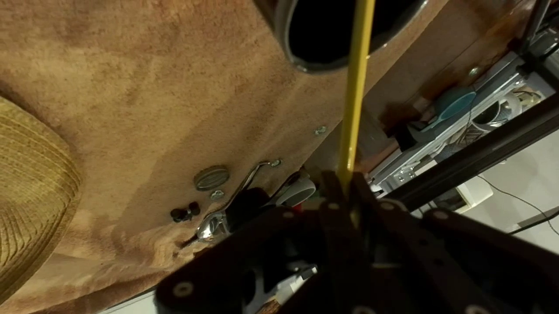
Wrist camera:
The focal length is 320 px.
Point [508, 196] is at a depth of one hundred eighty-four centimetres.
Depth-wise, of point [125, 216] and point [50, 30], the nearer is point [50, 30].
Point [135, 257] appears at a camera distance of forty-five centimetres.
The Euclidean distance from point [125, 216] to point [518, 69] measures sixty-two centimetres.
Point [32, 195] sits twenty-one centimetres from the camera.
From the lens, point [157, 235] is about forty-nine centimetres away.
